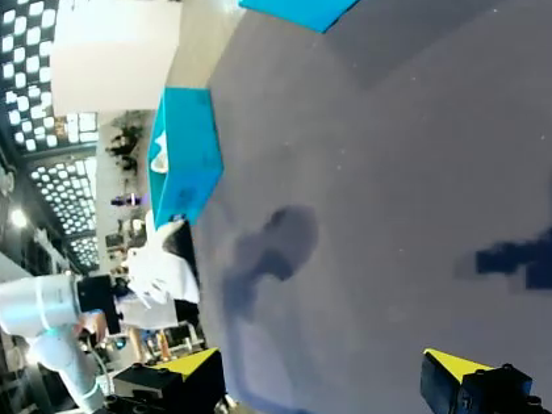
Along the camera's viewing axis, the spot at pixel (x=418, y=182) is 256 mm out.
When the spot at pixel (x=108, y=216) and the spot at pixel (x=347, y=97) are compared by camera distance, the farther is the spot at pixel (x=108, y=216).
The spot at pixel (x=254, y=371) sits deeper in the scene than the spot at pixel (x=161, y=397), by 586 mm.
In camera coordinates, the spot at pixel (x=326, y=234) has a depth of 379 mm.
Measured from the camera, the spot at pixel (x=133, y=116) is 6771 mm away.
Measured point to point, the spot at pixel (x=161, y=397) and the spot at pixel (x=326, y=234) are 335 mm apart.
